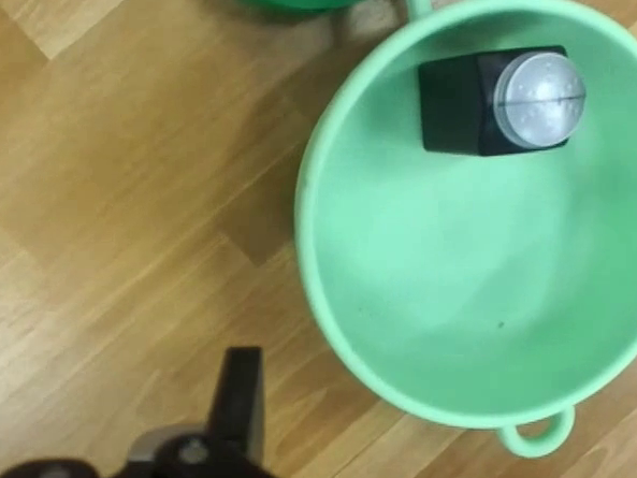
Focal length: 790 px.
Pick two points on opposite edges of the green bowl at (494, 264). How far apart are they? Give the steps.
Real size ≈ 15.2 cm
Edges: (385, 398), (609, 20)
Apparent size = √((609 − 385)² + (398 − 20)²) = 439 px
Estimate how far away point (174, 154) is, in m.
0.295
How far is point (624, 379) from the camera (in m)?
0.367
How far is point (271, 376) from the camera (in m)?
0.323
